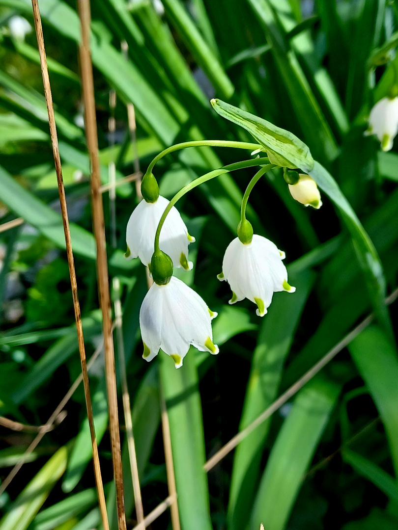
Operator: What's the camera depth reading for the green stem at (205, 179)? I need it in m. Roughly is fine.
Robot: 0.16 meters
Operator: Checking: how far is the point at (253, 259) from my camera right now? I need it in m. Roughly is fine.
Robot: 0.18 meters
Operator: How far off is the cluster of white flowers at (178, 300) from whoever took this picture? I need it in m. Roughly is fine.
Robot: 0.17 meters
Operator: So which is further, the point at (254, 407) or the green spathe bract at (270, 137)?
Robot: The point at (254, 407)
Operator: Could you figure out which of the green plant stalk at (203, 145) and the point at (385, 383) is farther away?
Robot: The point at (385, 383)
Operator: Can you tell how far the point at (262, 257) is from the camera? I need it in m. Roughly is fine.
Robot: 0.18 meters
Operator: Distance from the green plant stalk at (203, 145) to the cluster of white flowers at (178, 300)? I need it in m. Roughly is fine.
Robot: 0.04 meters
Operator: Could you work out the distance between the point at (253, 259) and the green spathe bract at (270, 137)? I need it in m. Roughly is fine.
Robot: 0.03 meters
